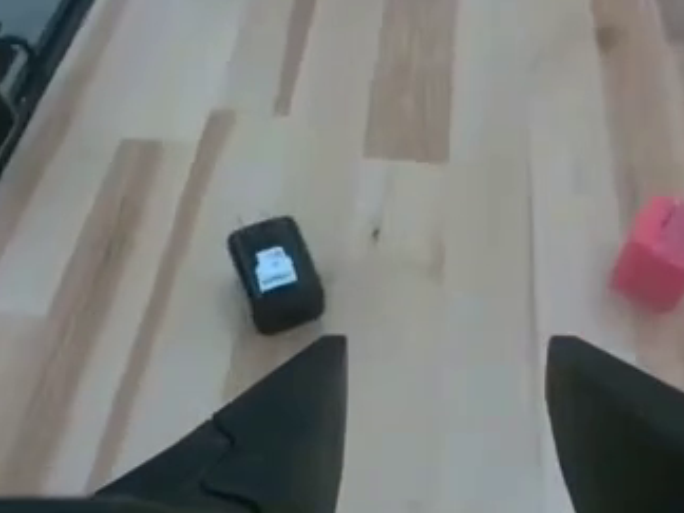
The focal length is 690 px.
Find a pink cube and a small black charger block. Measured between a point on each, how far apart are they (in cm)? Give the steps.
Pink cube: at (674, 237), depth ≈ 29.3 cm
Small black charger block: at (267, 248), depth ≈ 29.4 cm
Offset across the image ≈ 17.3 cm
Depth offset = 29.4 - 29.3 = 0.1 cm
Straight-line distance = sqrt(offset across the image^2 + depth offset^2) = sqrt(17.3^2 + 0.1^2) = 17.3 cm
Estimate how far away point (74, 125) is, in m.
0.376
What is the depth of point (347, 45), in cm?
41.7
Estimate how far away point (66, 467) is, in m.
0.271
